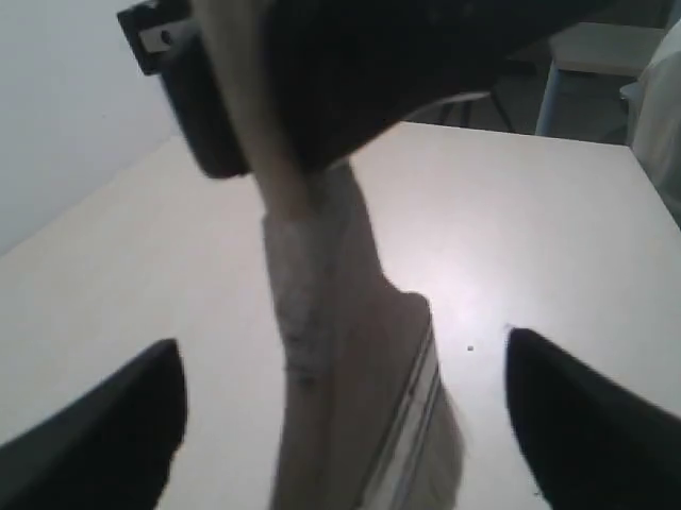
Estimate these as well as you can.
What's the range from the camera to the spot at (432,141), in inches? 34.1
Can you tell how far the spot at (484,231) is from the camera, in inches? 24.3
Does the camera see the spot at (25,429) at a greater distance than the spot at (126,277)? No
What depth would a depth sensor at the camera report for the spot at (167,189), in inches? 26.8
How far does the camera sit from the spot at (227,211), in inches? 25.0
What's the distance to the spot at (222,383) from the camera position, in inches? 15.9
